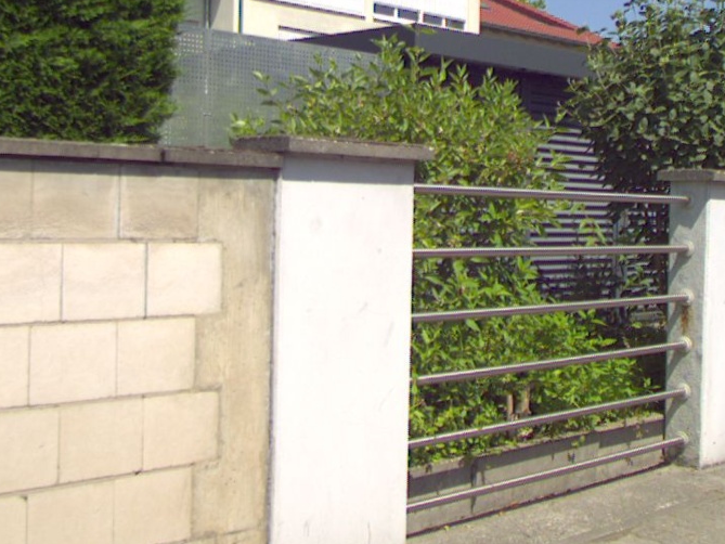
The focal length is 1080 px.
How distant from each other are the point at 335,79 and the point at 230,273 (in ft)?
8.28

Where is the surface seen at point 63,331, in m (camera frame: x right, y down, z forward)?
(-0.93, 0.18, 3.33)

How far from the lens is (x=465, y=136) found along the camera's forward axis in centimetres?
583

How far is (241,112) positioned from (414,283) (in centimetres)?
191

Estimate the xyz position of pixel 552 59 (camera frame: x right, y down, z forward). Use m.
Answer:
(1.51, -1.65, 8.63)

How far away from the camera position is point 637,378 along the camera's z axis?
6.95 metres

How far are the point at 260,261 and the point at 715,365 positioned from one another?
11.0ft

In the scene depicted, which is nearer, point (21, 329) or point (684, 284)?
point (21, 329)

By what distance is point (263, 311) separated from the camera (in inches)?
152

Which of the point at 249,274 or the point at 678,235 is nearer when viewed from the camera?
the point at 249,274

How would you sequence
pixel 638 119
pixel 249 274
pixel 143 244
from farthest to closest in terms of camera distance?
1. pixel 638 119
2. pixel 249 274
3. pixel 143 244

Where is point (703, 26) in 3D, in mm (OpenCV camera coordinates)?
(2278, -1588, 7239)

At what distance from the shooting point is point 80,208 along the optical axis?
335 cm

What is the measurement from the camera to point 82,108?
4.33m

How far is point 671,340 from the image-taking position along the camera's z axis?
233 inches

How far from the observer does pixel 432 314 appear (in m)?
5.36

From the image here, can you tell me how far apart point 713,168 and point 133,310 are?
15.1ft

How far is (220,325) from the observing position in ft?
12.2

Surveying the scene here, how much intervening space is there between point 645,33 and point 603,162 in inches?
38.1

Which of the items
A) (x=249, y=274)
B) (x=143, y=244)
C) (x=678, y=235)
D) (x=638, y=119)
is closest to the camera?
(x=143, y=244)

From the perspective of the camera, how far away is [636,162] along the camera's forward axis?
7044 millimetres

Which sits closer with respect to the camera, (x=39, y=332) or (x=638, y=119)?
(x=39, y=332)

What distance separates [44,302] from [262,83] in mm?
2615
